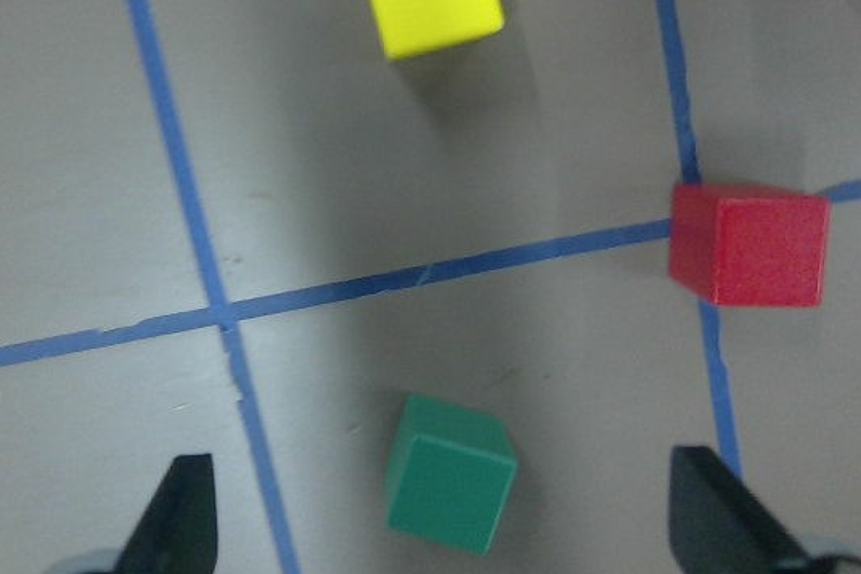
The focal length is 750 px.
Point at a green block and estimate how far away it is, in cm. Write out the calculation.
Location: (450, 462)
Edges: (429, 539), (469, 410)
Size in pixels = √((469 − 429)² + (539 − 410)²) = 135 px
True size ≈ 6.4 cm
Depth = focal length × true size / size in pixels = 750 × 6.4 / 135 = 35.6 cm
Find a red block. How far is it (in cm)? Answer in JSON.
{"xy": [747, 243], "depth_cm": 32.8}
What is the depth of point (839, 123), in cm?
35.7
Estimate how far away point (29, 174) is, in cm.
37.1
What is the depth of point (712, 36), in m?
0.347
